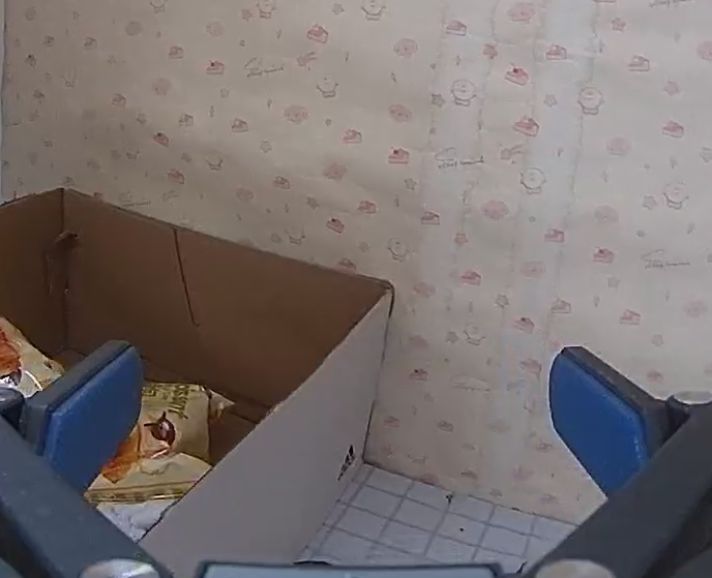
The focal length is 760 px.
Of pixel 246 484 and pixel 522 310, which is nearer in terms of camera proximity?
pixel 246 484

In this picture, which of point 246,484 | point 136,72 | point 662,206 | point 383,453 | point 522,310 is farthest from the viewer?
point 383,453

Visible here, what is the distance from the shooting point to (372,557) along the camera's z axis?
0.38 m

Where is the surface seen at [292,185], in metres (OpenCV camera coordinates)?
(-0.033, -0.053, 0.398)

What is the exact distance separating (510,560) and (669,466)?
0.34 metres

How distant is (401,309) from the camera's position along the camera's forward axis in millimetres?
404

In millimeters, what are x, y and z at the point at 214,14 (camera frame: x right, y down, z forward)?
(-74, -142, 383)

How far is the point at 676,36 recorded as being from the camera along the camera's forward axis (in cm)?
30.1

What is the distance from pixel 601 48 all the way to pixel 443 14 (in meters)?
0.07

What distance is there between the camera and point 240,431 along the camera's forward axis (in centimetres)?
44.7

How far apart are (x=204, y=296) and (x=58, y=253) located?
0.11 m

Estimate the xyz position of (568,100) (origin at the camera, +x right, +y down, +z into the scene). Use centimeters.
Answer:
(9.6, -8.3, 33.1)

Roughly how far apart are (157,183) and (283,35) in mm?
121

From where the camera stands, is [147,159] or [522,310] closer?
[522,310]

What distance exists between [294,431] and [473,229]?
13.4 cm

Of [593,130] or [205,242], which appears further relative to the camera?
[205,242]

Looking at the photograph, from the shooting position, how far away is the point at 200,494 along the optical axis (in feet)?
0.79

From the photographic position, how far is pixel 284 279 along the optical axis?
415 millimetres

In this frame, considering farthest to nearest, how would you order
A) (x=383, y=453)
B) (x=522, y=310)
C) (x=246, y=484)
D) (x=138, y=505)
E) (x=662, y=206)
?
(x=383, y=453) > (x=522, y=310) > (x=662, y=206) > (x=138, y=505) > (x=246, y=484)

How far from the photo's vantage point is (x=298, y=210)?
1.326 ft

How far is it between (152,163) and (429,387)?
199mm

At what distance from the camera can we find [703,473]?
75 millimetres

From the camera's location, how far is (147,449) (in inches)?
13.17
